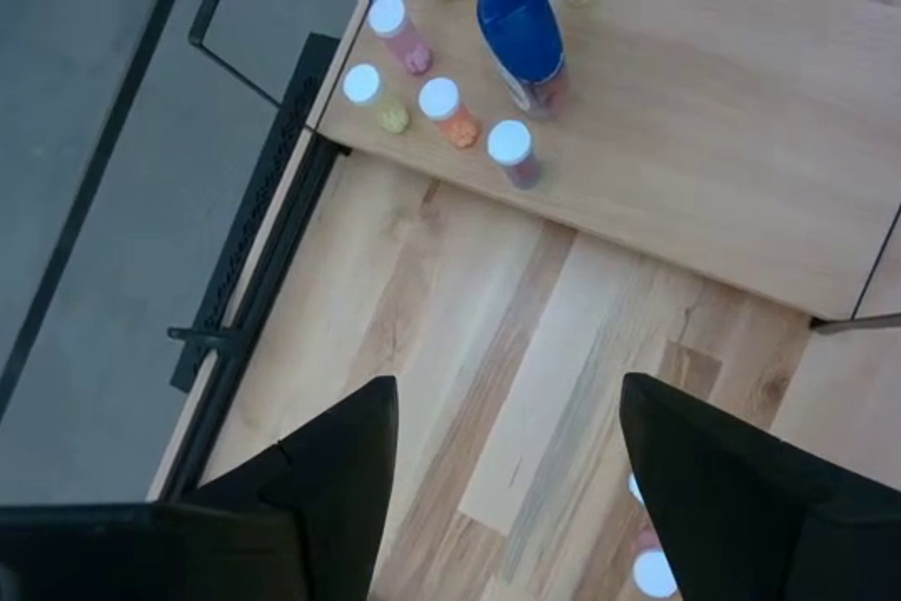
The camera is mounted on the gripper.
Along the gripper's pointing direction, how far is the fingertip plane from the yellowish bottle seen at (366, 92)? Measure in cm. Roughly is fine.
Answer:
29
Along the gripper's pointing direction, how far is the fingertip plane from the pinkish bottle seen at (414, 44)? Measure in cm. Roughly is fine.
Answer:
34
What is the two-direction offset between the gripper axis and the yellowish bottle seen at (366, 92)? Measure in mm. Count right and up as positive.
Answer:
(-73, 66)
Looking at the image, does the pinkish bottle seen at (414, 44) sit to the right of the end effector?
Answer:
nope
